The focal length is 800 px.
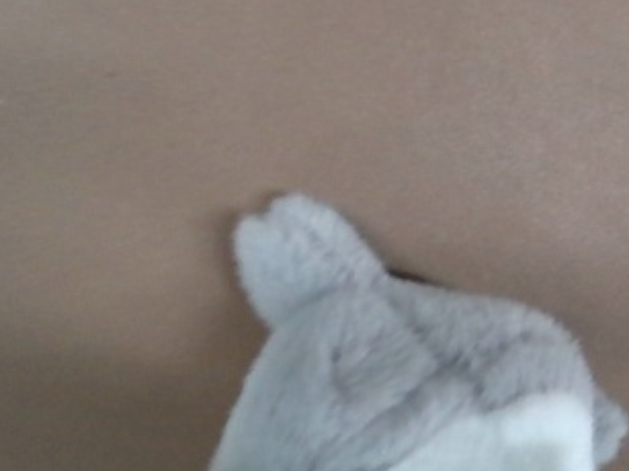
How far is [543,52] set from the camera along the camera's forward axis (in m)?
0.201

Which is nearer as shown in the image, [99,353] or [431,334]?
[431,334]

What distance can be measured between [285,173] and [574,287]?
0.084 meters

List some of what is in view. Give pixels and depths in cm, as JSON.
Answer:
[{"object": "grey plush", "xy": [400, 469], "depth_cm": 15.8}]

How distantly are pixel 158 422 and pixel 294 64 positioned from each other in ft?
0.316

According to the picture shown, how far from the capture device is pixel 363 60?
0.653 ft

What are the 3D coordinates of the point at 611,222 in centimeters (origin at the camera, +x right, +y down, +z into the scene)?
(8.1, -0.4, 20.8)

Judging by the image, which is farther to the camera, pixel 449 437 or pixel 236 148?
pixel 236 148

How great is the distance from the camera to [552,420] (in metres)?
0.165

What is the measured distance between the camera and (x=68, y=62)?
0.644ft

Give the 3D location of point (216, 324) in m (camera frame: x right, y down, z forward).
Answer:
(-0.024, 0.022, 0.207)

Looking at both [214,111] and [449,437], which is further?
[214,111]

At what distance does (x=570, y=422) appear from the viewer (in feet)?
0.549

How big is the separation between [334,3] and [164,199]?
64 mm

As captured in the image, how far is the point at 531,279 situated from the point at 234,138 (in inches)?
3.39

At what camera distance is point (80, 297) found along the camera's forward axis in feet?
0.670

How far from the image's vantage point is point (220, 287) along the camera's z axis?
20.6cm

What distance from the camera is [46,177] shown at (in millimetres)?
200
